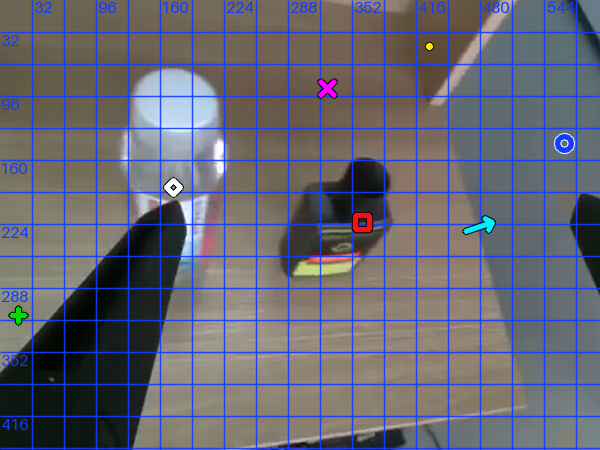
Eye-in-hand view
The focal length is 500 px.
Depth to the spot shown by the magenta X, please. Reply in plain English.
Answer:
Judging by eye, the spot shown by the magenta X is 0.496 m from the camera.
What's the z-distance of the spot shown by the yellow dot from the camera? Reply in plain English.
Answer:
Along the camera's viewing axis, the spot shown by the yellow dot is 0.512 m out.
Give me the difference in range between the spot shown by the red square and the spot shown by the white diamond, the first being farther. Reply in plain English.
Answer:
In this image, the spot shown by the red square is behind the spot shown by the white diamond by roughly 0.115 m.
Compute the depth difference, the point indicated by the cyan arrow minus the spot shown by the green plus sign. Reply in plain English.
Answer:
Relative to the spot shown by the green plus sign, the point indicated by the cyan arrow is further back by 1.151 m.
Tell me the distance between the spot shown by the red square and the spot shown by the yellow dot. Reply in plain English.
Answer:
The spot shown by the red square and the spot shown by the yellow dot are 0.272 m apart.
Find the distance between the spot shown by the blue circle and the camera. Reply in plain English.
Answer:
The distance from the camera to the spot shown by the blue circle is 1.702 m.
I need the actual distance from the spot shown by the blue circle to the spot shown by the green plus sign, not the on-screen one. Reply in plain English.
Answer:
The estimated distance from the spot shown by the green plus sign to the spot shown by the blue circle is 1.801 m.
